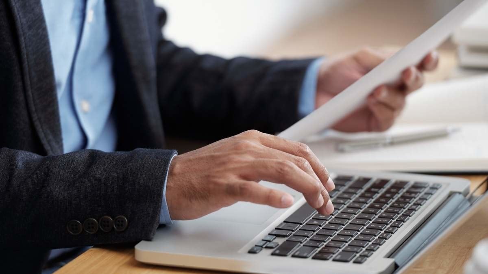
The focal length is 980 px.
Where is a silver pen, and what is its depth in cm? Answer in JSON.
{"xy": [393, 140], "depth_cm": 118.1}
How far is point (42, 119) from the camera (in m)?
1.068
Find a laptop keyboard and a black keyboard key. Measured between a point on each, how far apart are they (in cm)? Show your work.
Laptop keyboard: pixel (349, 221), depth ≈ 90.2 cm
Black keyboard key: pixel (301, 214), depth ≈ 92.2 cm
Gap across the image ≈ 4.4 cm
Depth gap = 92.2 − 90.2 = 2.0 cm
Distance = √(gap across the image² + depth gap²) = √(4.4² + 2.0²) = 4.8 cm
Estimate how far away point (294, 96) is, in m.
1.312
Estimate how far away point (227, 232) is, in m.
0.888
